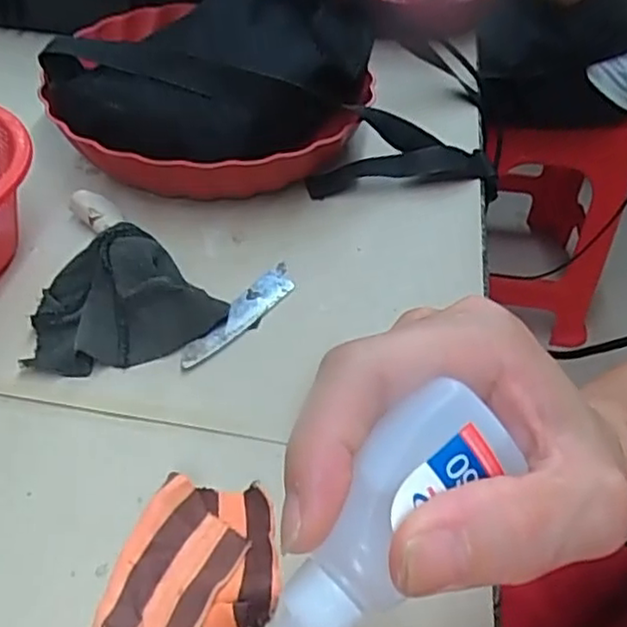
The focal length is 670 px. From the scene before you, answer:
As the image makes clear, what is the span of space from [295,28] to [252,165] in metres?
0.118

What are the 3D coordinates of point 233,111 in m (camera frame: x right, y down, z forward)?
(-0.054, -0.138, 0.457)

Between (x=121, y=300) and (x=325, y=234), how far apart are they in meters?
0.151

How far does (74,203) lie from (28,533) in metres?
0.227

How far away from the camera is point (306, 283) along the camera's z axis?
42.9 centimetres

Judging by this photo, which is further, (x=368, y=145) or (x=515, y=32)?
(x=515, y=32)

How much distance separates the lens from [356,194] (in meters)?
0.487

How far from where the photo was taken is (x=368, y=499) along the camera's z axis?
14.6 centimetres

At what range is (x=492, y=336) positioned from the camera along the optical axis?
16.5 cm

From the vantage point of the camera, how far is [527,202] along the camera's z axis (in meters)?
1.550

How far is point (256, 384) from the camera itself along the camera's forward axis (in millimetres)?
374

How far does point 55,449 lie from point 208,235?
17.9cm

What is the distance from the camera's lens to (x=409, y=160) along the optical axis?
50.8cm

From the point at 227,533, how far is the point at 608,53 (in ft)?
2.944

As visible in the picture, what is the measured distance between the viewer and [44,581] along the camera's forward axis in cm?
29.6

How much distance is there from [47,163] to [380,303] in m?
0.285

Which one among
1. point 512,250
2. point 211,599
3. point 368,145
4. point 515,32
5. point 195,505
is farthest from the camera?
point 512,250

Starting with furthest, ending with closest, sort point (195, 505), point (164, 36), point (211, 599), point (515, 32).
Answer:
point (515, 32)
point (164, 36)
point (195, 505)
point (211, 599)

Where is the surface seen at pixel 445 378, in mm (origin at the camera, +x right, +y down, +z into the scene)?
(31, 15, 157)

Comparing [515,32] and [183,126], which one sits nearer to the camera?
[183,126]

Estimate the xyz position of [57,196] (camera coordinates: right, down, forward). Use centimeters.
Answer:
(-17.5, -8.0, 45.7)

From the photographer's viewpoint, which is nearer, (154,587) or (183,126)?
(154,587)

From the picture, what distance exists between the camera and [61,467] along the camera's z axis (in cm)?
33.2
